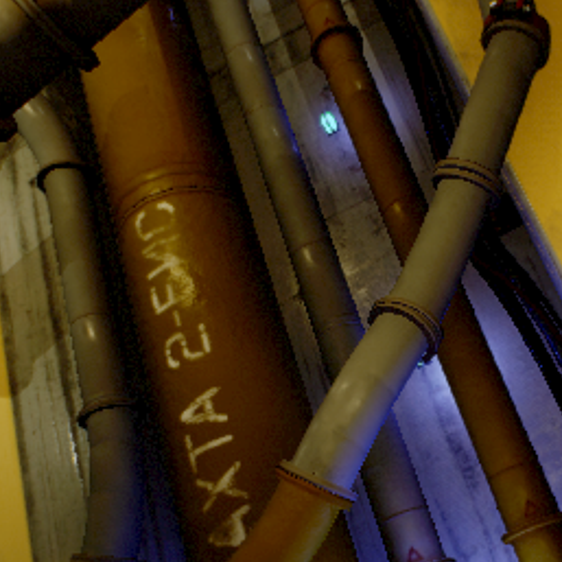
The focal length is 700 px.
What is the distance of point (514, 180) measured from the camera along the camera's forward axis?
3346 mm

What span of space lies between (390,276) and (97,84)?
206 centimetres

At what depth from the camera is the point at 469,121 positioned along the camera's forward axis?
3116mm

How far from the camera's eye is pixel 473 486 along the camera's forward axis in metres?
3.27

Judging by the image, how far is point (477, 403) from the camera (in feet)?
9.91

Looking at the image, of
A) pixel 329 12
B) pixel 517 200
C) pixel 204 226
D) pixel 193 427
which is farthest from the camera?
pixel 329 12

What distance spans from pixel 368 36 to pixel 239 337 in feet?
7.74

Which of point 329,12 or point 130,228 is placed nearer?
point 130,228

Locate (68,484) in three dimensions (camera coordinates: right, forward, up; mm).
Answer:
(-1074, 3780, -1078)

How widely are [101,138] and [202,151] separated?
64cm

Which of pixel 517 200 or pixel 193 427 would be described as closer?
pixel 193 427

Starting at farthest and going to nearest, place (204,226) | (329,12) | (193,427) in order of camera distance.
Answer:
(329,12) → (204,226) → (193,427)

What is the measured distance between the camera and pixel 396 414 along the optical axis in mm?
3600

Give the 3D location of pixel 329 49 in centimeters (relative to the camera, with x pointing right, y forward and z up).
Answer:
(31, 425, 131)

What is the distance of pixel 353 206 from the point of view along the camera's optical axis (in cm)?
424

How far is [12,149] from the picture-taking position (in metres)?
5.01

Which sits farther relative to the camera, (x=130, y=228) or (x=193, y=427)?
(x=130, y=228)

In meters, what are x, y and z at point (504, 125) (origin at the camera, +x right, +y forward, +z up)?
(1.00, 3.08, 0.68)

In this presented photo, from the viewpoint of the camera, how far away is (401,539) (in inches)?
115

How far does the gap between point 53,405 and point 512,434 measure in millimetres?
2493

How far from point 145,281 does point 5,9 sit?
130cm

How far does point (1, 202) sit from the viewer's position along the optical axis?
486cm

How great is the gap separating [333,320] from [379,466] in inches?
31.1
